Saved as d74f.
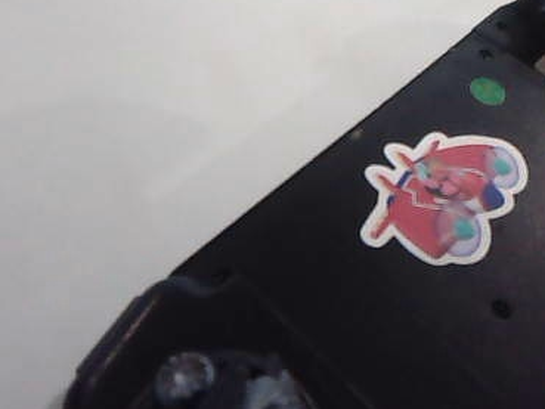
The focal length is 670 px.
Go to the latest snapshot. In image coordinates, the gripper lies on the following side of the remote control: left.
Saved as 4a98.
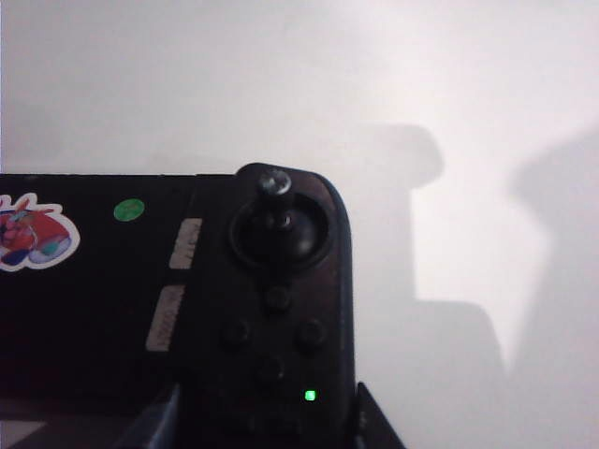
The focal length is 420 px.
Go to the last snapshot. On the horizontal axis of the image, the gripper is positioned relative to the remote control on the right.
